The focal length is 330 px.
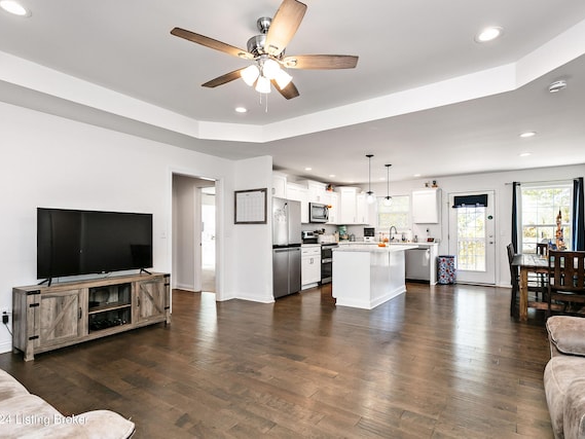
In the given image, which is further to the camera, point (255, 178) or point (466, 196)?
point (466, 196)

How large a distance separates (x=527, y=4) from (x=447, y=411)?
2.77 meters

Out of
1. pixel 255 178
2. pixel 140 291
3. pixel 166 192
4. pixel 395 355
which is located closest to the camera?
pixel 395 355

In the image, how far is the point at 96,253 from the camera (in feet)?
12.7

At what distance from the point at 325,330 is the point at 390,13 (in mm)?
3253

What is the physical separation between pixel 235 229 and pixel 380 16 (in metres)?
4.36

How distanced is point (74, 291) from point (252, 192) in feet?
10.00

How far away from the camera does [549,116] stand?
12.1 ft

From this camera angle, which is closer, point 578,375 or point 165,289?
point 578,375

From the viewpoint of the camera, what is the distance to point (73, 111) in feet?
11.9

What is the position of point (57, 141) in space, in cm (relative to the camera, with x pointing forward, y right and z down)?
(380, -261, -87)

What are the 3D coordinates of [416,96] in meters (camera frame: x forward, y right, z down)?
(3.48, 1.31, -1.30)

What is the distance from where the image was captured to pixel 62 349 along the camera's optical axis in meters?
3.50

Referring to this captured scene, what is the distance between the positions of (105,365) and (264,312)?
2.28m

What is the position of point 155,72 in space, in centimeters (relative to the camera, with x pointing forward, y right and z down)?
(323, -130, -140)

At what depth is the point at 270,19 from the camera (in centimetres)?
241

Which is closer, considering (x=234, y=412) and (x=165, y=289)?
(x=234, y=412)

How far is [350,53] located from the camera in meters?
2.84

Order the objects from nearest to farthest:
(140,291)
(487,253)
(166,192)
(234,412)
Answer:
(234,412) < (140,291) < (166,192) < (487,253)

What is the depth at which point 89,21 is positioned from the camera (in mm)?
2463

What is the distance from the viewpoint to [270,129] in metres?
4.72

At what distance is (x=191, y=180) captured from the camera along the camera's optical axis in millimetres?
6599

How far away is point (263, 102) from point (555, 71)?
2772 millimetres
